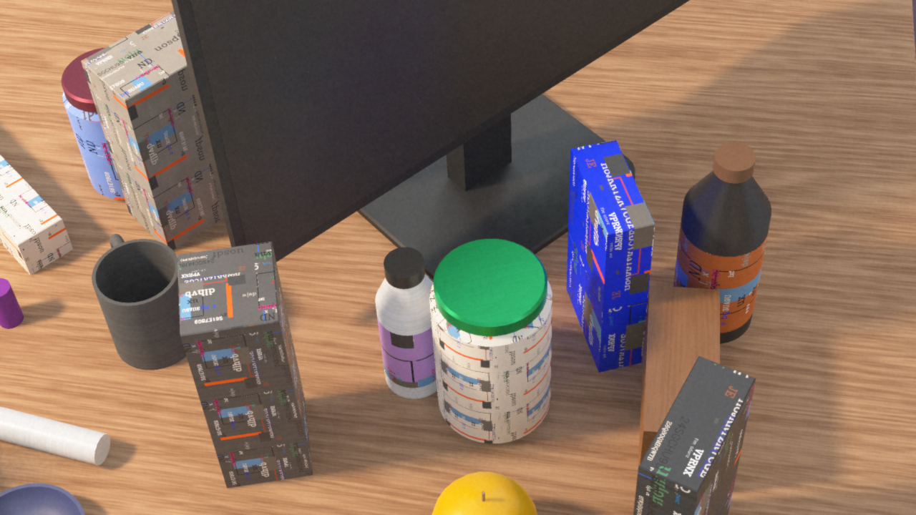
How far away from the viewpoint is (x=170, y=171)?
120.2 centimetres

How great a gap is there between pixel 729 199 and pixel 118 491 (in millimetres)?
515

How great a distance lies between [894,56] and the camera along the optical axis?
1.389 metres

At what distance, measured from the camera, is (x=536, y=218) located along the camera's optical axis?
1257mm

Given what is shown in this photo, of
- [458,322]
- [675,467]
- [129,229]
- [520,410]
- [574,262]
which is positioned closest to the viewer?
[675,467]

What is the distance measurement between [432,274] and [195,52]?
34.7cm

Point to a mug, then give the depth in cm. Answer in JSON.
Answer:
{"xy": [147, 320], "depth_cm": 113.1}

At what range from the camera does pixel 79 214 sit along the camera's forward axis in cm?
129.5

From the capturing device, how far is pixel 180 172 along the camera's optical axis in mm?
1212

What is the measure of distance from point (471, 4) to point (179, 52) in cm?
24.0

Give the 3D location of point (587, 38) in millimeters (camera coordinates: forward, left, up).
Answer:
(1250, -112, 190)

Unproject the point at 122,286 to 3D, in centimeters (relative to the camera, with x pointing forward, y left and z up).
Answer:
(118.4, 27.6, -2.4)

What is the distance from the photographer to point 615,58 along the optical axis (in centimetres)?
140.2

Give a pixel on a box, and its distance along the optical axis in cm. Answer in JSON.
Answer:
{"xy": [244, 363], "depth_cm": 98.8}

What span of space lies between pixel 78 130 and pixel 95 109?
39mm

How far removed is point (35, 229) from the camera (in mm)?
1229

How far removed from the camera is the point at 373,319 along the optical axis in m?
1.204

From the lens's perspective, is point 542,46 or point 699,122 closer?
point 542,46

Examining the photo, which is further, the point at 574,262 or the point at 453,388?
the point at 574,262
